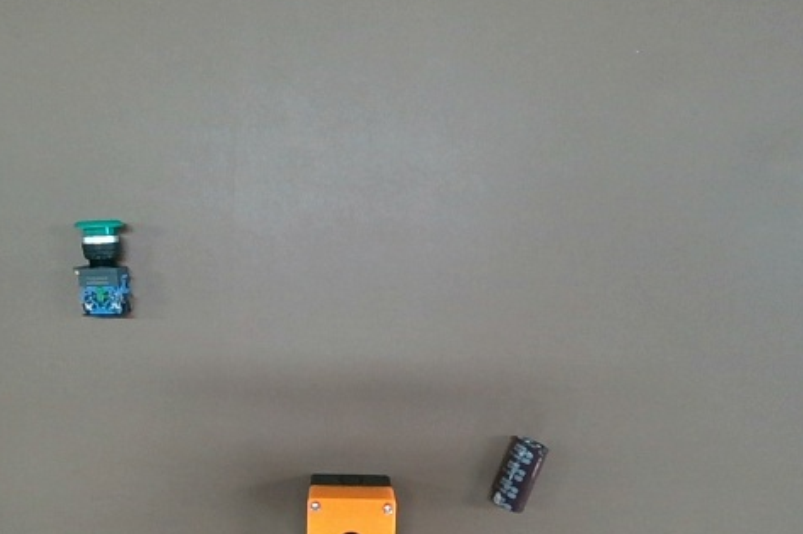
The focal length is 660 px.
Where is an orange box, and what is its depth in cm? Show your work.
Pixel: (350, 507)
Opposite edges: (308, 532), (396, 532)
Span in pixels = 396 - 308 = 88 px
Actual span ≈ 7.2 cm
Distance from the camera = focal length × actual span / span in pixels = 660 × 7.2 / 88 = 54.0 cm
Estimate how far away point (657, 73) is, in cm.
53.9
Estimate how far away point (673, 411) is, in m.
0.584
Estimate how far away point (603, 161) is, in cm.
55.0
